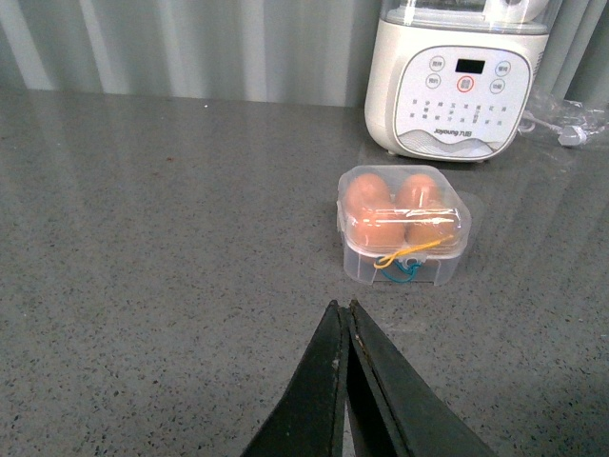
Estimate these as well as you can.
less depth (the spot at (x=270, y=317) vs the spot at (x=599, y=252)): the spot at (x=270, y=317)
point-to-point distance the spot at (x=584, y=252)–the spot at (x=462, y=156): 18.2cm
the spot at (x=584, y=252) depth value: 36.9cm
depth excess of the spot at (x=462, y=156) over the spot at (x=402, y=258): 19.1cm
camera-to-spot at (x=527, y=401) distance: 23.3cm
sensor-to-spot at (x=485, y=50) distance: 41.9cm
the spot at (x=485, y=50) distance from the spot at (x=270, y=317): 37.6cm
